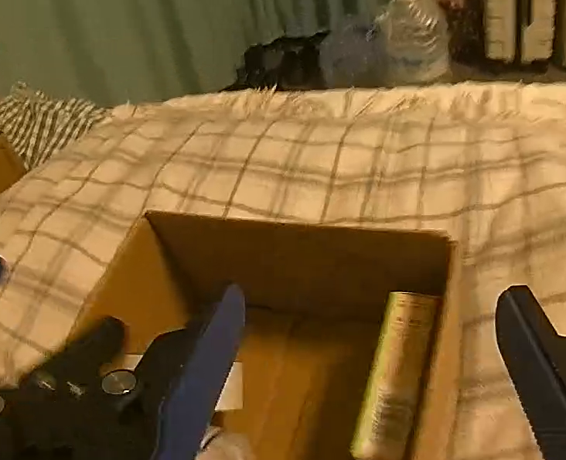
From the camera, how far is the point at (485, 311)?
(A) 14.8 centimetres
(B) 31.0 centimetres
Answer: (B) 31.0 centimetres
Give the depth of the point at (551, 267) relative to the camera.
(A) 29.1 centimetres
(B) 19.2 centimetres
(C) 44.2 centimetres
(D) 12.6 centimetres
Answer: (A) 29.1 centimetres
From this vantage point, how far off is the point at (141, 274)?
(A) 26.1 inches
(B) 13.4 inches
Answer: (B) 13.4 inches
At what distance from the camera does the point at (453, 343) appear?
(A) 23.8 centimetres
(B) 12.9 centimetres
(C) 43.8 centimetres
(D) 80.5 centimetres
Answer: (A) 23.8 centimetres
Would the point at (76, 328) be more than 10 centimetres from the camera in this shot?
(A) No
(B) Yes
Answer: (B) Yes
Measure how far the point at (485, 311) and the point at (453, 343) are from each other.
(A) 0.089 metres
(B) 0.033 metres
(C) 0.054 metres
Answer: (A) 0.089 metres
